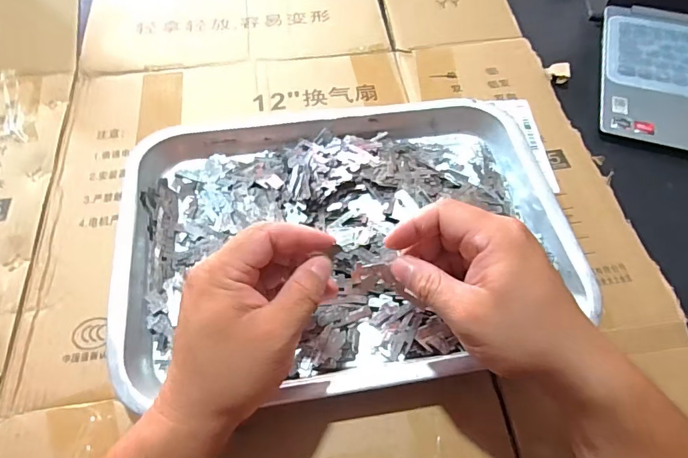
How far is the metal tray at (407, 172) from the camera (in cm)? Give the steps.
Edge pixels: (106, 345), (600, 286)
True span ≈ 42.8 cm
Apparent span = √((600 − 106)² + (345 − 286)²) = 498 px
Focal length ≈ 440 px
Depth = focal length × true span / apparent span = 440 × 42.8 / 498 = 37.8 cm
